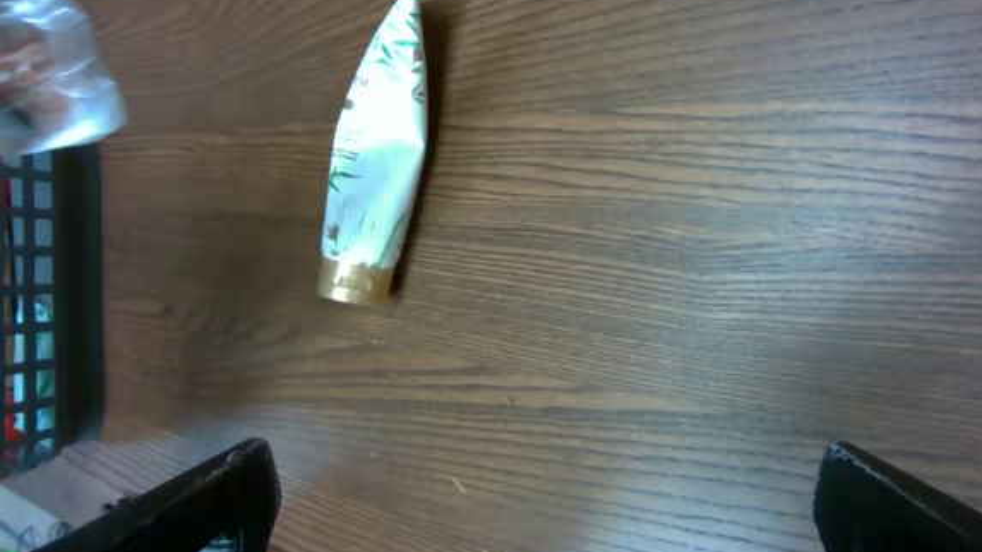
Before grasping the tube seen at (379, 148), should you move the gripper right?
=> No.
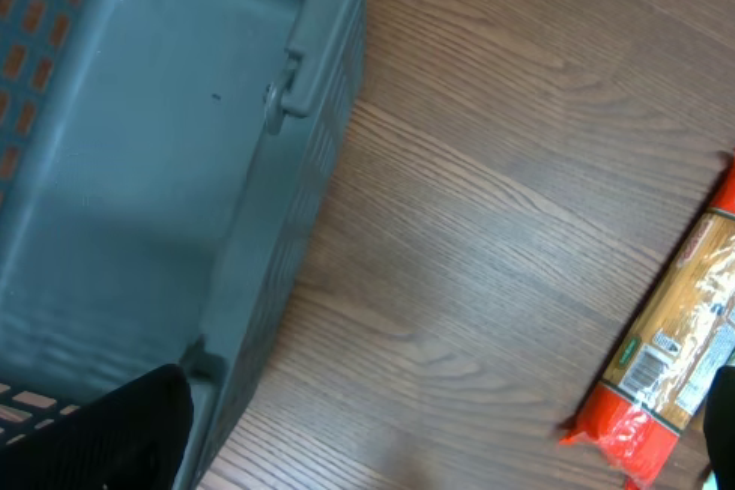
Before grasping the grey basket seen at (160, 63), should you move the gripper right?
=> No.
